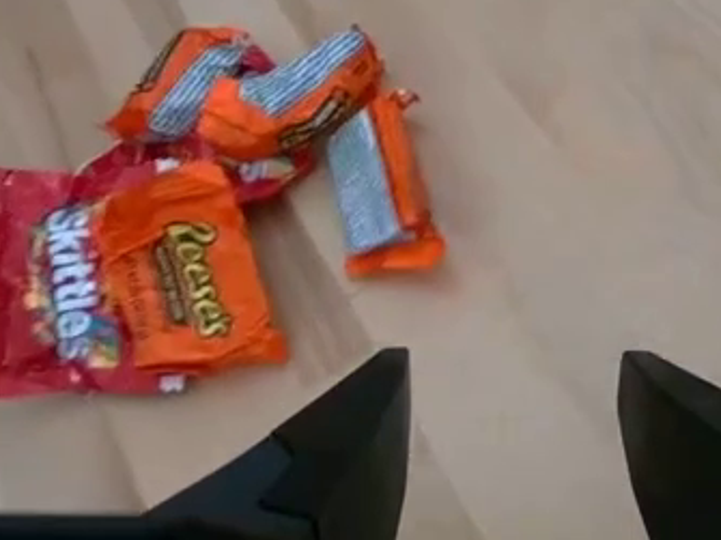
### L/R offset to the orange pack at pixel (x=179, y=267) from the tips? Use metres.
Just about 0.106 m to the left.

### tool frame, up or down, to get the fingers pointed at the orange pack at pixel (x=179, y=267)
It's down in the gripper's frame.

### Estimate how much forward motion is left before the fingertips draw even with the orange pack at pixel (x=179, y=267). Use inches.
Roughly 4.9 in.

